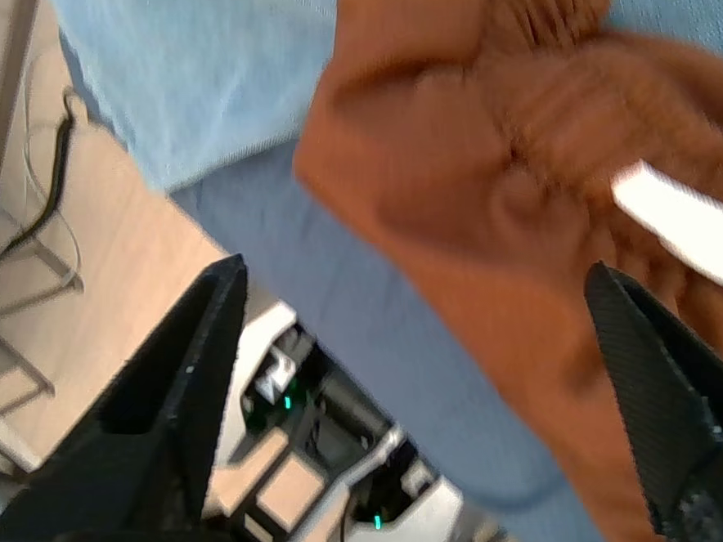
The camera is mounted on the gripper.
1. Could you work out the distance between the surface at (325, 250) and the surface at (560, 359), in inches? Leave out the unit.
5.2
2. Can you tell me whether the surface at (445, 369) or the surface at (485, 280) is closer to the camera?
surface at (485, 280)
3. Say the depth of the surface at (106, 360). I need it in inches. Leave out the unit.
63.2
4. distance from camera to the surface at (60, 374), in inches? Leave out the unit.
67.7
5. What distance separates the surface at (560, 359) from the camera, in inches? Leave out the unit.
8.0
